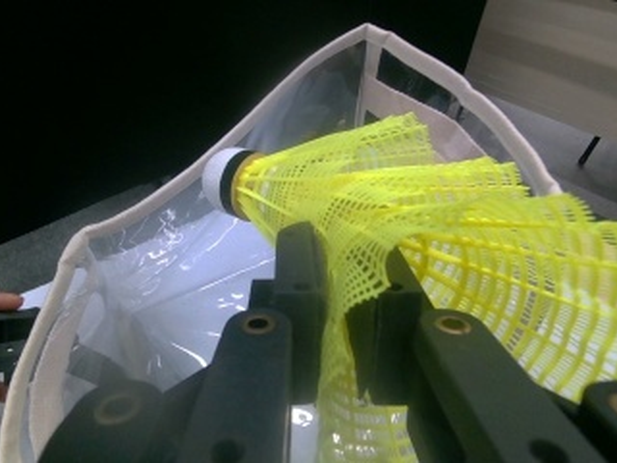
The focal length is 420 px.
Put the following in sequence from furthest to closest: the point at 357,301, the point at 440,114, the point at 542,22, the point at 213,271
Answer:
the point at 542,22 → the point at 213,271 → the point at 440,114 → the point at 357,301

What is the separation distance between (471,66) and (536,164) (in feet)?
5.123

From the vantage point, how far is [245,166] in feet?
0.603

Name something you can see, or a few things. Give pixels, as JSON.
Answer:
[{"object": "shuttlecock", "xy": [423, 222]}]

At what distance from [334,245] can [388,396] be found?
0.122 feet

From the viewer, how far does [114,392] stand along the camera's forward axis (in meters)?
0.062

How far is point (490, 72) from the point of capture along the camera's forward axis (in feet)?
4.957

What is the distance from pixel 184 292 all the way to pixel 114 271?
0.262 ft

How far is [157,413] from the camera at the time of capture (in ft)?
0.193

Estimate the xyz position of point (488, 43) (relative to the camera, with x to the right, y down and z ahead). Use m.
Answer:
(0.623, -0.651, 1.464)

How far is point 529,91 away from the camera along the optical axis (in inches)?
56.61

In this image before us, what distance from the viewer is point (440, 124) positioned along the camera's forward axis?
28.0 cm

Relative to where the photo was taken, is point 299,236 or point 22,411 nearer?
point 299,236

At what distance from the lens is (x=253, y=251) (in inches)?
16.76

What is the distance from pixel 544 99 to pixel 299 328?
1.608 meters

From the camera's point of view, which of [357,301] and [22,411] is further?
[22,411]

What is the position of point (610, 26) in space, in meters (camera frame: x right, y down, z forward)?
(0.834, -0.569, 1.182)

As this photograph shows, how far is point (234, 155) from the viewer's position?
0.625 feet
